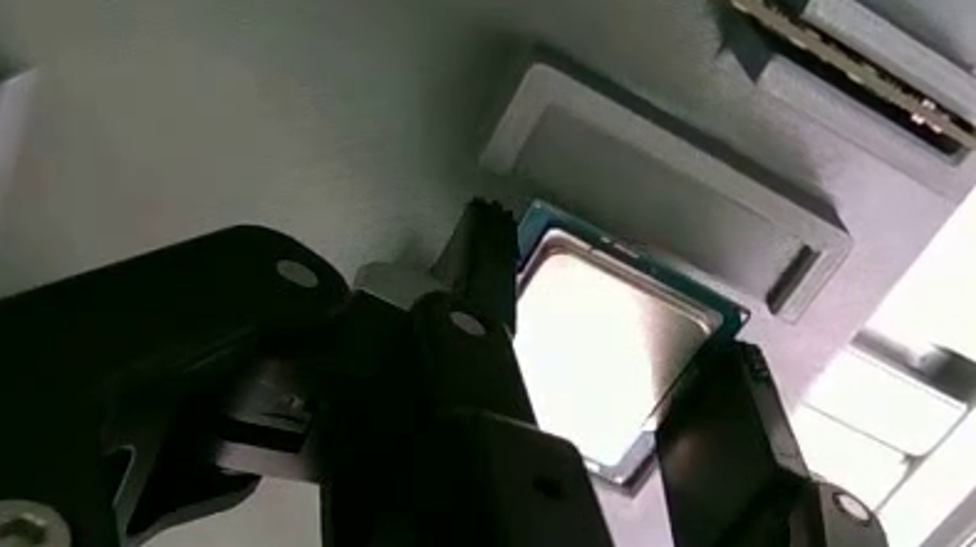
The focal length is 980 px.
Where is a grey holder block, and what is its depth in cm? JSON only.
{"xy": [613, 159], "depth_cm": 14.9}
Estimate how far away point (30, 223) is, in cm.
16.7
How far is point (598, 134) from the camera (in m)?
0.147
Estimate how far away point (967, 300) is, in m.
0.180
